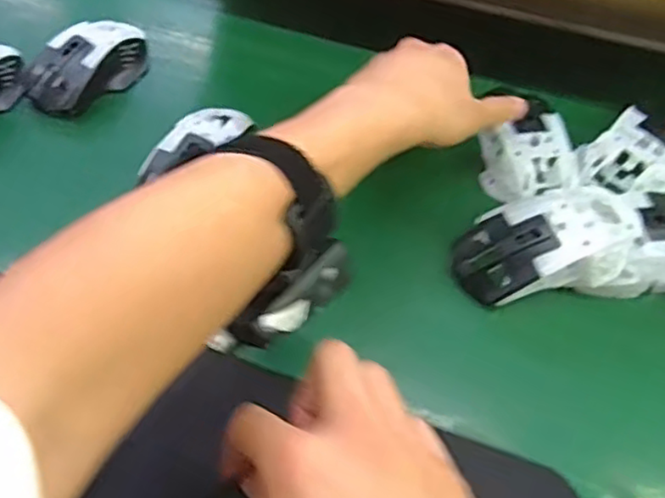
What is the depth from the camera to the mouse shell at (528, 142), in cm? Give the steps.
Opposite edges: (520, 94), (520, 199)
Physical span across the view ≈ 7.9 cm
Span in the image = 199 − 94 = 105 px
Focal length ≈ 650 px
Depth = focal length × physical span / span in the image = 650 × 7.9 / 105 = 48.9 cm
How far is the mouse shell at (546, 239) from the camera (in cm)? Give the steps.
Opposite edges: (451, 269), (639, 233)
Physical span across the view ≈ 12.9 cm
Span in the image = √((639 − 451)² + (269 − 233)²) = 191 px
Depth = focal length × physical span / span in the image = 650 × 12.9 / 191 = 43.9 cm
